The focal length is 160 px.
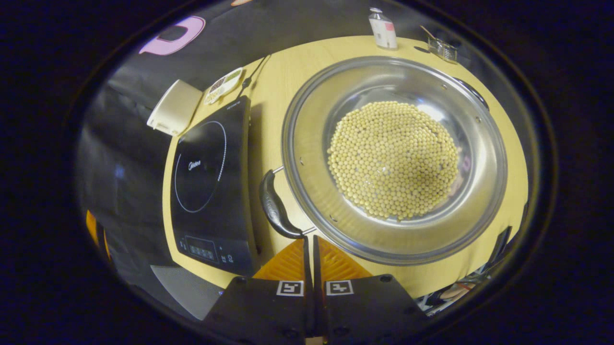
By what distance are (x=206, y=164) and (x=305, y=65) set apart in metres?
0.357

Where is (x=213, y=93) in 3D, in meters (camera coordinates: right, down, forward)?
(-0.339, -0.338, 0.393)

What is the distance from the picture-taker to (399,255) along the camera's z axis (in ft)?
0.367

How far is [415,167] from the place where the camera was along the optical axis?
0.555 ft

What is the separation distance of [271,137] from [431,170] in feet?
0.885

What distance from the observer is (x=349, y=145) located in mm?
209

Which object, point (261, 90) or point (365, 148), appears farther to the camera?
point (261, 90)

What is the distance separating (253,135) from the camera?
0.285 m

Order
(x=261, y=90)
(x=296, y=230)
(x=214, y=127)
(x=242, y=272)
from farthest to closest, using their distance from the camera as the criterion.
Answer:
(x=261, y=90)
(x=214, y=127)
(x=242, y=272)
(x=296, y=230)

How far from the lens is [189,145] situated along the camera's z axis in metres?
0.276

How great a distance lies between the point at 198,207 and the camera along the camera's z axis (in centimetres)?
22.2

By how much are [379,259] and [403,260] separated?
0.025m

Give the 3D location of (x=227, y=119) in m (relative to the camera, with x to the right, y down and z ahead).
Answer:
(-0.154, -0.123, 0.245)

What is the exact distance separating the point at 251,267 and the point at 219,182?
6.11 inches

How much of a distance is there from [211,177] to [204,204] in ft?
0.181

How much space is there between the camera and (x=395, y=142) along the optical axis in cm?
18.6

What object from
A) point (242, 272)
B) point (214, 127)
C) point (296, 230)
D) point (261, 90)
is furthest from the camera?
point (261, 90)

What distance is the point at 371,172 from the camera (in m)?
0.191

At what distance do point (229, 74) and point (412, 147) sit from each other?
64.9 centimetres

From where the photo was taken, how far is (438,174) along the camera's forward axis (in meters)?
0.154

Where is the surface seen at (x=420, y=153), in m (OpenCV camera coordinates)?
(0.157, -0.036, 0.169)

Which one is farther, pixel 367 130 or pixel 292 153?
pixel 367 130

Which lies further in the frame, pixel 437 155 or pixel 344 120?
pixel 344 120
